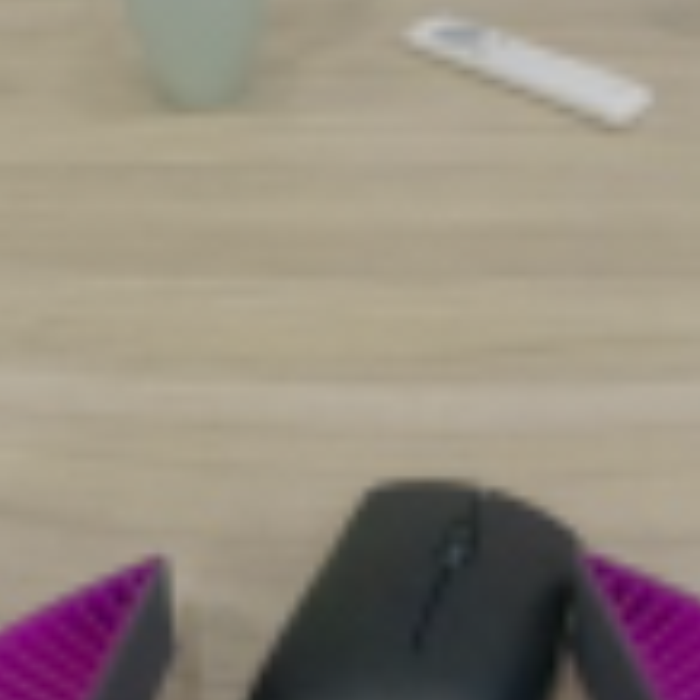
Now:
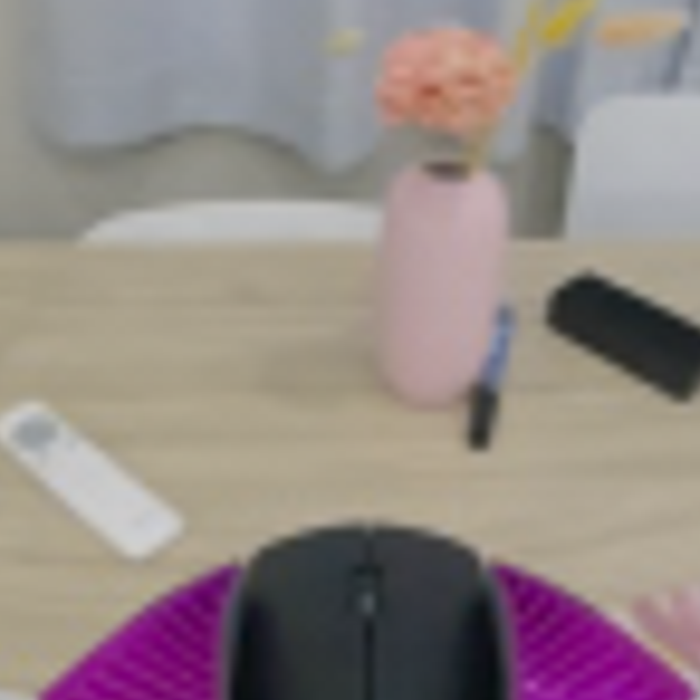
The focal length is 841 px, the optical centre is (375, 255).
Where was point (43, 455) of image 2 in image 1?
[476, 50]
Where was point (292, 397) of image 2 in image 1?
[687, 34]
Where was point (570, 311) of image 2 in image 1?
out of view
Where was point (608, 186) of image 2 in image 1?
out of view
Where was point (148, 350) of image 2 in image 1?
out of view
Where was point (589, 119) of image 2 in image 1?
out of view
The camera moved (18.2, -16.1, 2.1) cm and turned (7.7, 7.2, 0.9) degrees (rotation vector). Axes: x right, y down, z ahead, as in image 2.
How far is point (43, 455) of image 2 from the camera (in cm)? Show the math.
Match in image 1: (476, 50)
Lens distortion: too large to triangulate
Estimated depth ≈ 43.5 cm
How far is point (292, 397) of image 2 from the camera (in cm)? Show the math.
Match in image 1: (687, 34)
Lens distortion: too large to triangulate
Estimated depth ≈ 51.1 cm
